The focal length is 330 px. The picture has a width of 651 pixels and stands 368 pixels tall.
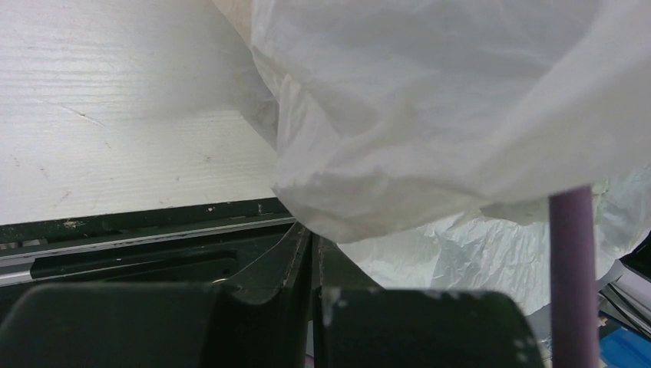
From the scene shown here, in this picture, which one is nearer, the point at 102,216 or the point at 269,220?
the point at 102,216

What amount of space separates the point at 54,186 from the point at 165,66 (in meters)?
0.10

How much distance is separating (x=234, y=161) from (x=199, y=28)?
88 millimetres

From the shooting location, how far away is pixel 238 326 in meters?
0.05

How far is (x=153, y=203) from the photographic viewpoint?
0.23 metres

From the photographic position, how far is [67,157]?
19.7cm

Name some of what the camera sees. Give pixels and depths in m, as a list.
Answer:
- dark rail (137, 238): 0.255 m

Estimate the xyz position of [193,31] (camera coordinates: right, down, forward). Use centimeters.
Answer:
(-7.4, -8.9, 18.6)

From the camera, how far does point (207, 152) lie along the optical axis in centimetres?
22.8

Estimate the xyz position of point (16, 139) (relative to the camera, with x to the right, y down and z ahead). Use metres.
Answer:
(-0.171, -0.027, 0.183)

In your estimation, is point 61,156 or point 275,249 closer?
point 275,249

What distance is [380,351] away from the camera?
29mm

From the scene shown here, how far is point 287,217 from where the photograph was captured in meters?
0.30

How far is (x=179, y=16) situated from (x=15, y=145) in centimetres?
11.7

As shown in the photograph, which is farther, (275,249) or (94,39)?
(94,39)

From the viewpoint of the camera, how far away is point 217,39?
19.3 centimetres

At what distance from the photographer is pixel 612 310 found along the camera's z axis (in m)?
0.76

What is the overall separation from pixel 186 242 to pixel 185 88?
0.420 feet
